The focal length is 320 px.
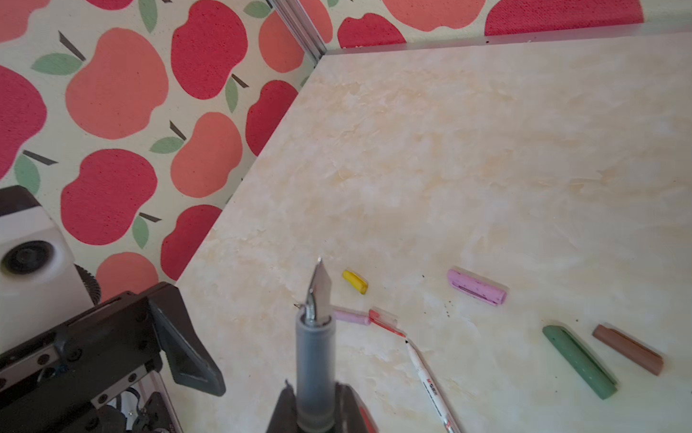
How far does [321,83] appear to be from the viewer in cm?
70.6

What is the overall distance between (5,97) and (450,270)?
0.681 meters

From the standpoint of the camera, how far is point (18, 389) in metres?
0.159

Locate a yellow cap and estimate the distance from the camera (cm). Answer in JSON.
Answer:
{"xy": [355, 281], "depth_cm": 41.9}

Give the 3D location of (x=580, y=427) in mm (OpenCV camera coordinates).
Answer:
(181, 155, 269)

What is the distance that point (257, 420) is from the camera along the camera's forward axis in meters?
0.408

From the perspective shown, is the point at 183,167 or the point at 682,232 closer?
the point at 682,232

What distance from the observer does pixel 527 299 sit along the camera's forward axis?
12.85 inches

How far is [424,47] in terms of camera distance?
60.2 centimetres

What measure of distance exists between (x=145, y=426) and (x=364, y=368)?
398mm

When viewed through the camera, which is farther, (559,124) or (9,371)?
(559,124)

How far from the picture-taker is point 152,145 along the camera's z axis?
23.79 inches

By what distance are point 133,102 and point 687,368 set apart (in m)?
0.778

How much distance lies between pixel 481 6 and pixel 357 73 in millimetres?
231

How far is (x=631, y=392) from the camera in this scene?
0.265 m

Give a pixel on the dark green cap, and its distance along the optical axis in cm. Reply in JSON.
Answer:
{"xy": [579, 362], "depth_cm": 27.9}

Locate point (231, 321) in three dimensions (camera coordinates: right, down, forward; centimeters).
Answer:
(-19.4, 16.4, 51.7)

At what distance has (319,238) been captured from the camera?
501 millimetres

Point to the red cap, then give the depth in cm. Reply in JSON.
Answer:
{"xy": [381, 317], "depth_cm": 39.0}

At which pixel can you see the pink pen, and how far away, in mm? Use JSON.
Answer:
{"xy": [350, 315], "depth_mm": 404}

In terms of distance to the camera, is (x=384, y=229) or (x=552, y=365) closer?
(x=552, y=365)
